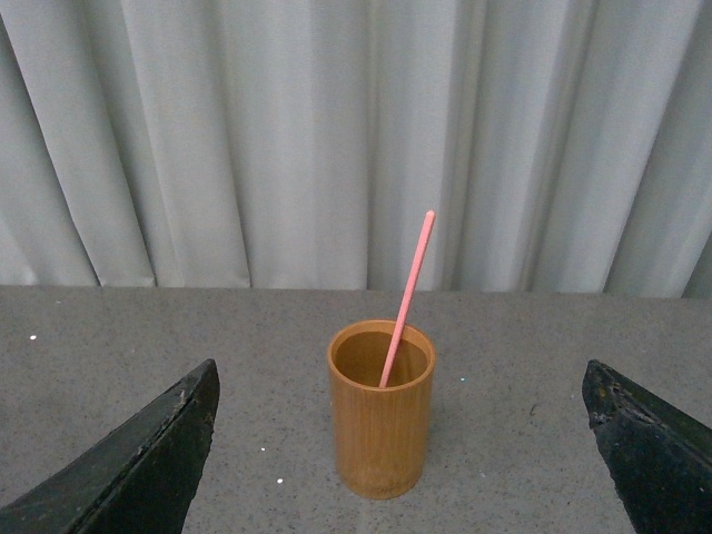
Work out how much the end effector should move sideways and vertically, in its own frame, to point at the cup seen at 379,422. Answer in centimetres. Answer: Right 0.9 cm / down 18.6 cm
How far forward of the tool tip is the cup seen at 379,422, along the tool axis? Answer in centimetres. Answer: Approx. 14.9 cm
